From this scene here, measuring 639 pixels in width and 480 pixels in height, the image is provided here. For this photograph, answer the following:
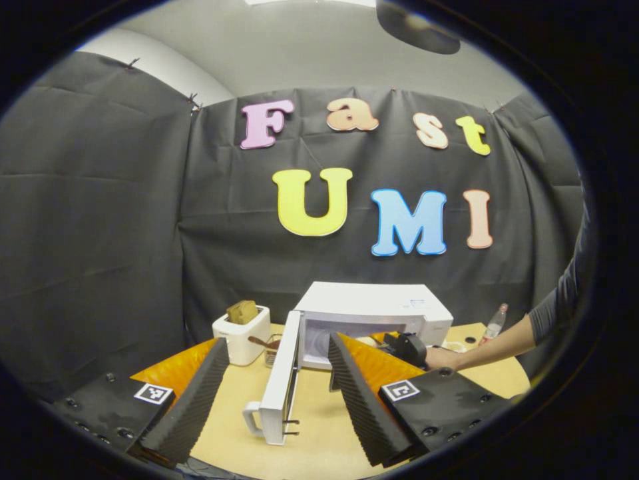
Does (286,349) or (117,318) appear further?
(117,318)

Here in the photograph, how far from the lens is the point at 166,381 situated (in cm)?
6.1

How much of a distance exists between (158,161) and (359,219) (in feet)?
3.212

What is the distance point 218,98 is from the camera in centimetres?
185.0

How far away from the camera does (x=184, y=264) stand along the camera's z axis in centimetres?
89.6

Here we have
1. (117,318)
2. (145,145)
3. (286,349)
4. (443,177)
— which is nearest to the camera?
(286,349)

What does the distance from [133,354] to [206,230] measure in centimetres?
75.7

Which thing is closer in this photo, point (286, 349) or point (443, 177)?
point (286, 349)

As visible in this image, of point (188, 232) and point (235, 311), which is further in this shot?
point (188, 232)

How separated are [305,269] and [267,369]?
1.631 feet

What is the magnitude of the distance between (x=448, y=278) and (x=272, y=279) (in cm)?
83.4

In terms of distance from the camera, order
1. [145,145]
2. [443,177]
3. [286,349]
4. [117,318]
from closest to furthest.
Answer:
[286,349], [117,318], [145,145], [443,177]

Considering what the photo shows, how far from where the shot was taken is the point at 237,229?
90.0cm

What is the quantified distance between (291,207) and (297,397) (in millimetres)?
805

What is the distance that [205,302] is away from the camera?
90.4cm

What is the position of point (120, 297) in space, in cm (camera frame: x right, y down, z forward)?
(-74.4, 25.4, 51.4)

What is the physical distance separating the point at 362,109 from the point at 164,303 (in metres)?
1.464

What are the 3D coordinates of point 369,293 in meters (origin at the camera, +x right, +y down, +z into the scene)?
(0.167, 0.192, 0.655)

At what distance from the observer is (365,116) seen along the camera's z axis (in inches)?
35.34

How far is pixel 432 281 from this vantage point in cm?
88.9

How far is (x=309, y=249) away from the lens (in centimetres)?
91.7

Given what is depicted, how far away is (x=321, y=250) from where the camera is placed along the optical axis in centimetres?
92.0

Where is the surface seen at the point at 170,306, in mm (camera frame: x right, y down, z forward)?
(-687, 362, 779)
